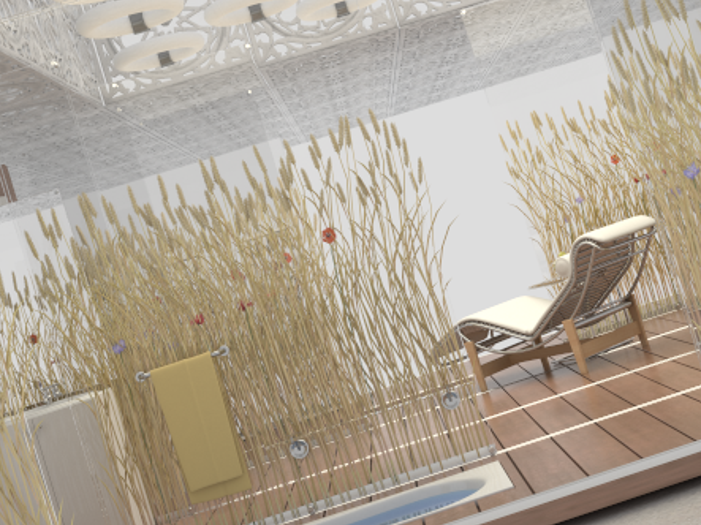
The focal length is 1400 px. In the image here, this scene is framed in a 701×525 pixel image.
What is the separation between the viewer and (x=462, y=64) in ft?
50.5

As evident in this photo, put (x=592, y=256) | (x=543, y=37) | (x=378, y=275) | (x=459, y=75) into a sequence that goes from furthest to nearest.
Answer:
1. (x=459, y=75)
2. (x=543, y=37)
3. (x=592, y=256)
4. (x=378, y=275)

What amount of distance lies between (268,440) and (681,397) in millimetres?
1923

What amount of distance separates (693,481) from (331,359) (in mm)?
1857

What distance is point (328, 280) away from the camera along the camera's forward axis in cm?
656

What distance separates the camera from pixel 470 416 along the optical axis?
656 centimetres

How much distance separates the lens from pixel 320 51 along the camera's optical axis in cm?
656

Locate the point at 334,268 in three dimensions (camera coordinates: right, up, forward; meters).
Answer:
(-0.07, -0.02, 6.57)

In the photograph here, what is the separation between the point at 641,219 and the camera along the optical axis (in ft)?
27.6

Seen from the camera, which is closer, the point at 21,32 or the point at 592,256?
the point at 21,32

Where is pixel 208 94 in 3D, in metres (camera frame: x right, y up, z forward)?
(-0.66, 0.78, 6.57)

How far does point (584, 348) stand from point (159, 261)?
3003 millimetres

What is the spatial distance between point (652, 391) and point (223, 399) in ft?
6.91

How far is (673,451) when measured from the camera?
5.31m

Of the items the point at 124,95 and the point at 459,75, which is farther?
the point at 459,75

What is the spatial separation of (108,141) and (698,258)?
2.81m

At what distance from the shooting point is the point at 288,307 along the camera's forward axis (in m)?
6.57

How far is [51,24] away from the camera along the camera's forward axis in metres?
6.58

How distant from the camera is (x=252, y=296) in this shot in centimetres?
657

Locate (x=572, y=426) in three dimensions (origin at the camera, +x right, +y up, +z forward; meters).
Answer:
(1.06, -0.78, 6.66)

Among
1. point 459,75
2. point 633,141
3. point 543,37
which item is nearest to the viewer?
point 633,141

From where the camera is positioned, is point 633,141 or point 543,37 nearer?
point 633,141

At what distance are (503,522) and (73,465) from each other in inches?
109
